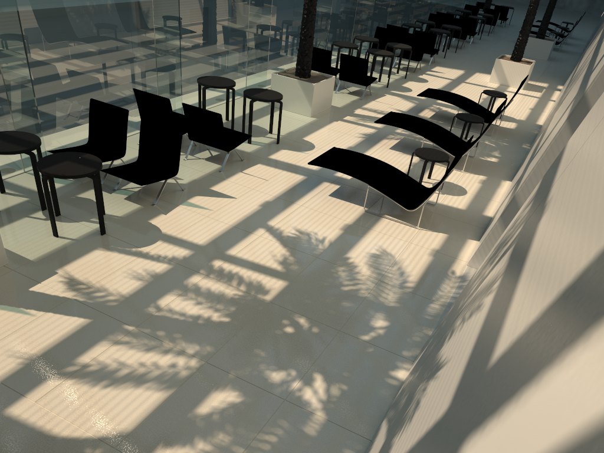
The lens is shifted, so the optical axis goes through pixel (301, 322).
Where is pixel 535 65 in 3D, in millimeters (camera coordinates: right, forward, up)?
(8305, 18307, 9129)

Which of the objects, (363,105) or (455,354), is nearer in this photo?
(455,354)

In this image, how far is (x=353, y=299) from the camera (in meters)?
5.68

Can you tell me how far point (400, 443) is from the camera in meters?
2.45

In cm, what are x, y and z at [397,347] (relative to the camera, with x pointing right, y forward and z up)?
(95, 511, -25)

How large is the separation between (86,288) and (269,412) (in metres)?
2.47

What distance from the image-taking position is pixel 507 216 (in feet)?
19.7

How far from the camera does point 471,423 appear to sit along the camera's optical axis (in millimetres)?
1383

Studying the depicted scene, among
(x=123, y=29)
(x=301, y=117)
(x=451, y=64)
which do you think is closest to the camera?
(x=123, y=29)

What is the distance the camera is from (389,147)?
32.0 feet

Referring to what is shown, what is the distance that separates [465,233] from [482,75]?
11337 millimetres

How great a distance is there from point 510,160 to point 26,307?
8.88 metres

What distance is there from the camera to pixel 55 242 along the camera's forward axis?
5894 millimetres

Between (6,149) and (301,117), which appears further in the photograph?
(301,117)

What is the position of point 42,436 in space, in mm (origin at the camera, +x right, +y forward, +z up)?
(-1932, 3823, -852)

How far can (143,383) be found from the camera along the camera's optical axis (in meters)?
4.36

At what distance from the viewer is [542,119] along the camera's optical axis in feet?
41.4

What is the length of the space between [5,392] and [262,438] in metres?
2.09

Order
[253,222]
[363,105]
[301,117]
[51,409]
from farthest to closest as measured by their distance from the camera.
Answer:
1. [363,105]
2. [301,117]
3. [253,222]
4. [51,409]

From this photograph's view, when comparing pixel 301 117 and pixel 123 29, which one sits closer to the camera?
pixel 123 29

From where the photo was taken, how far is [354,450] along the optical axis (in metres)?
4.05

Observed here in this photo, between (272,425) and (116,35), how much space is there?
672cm

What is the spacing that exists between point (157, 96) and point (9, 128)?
212cm
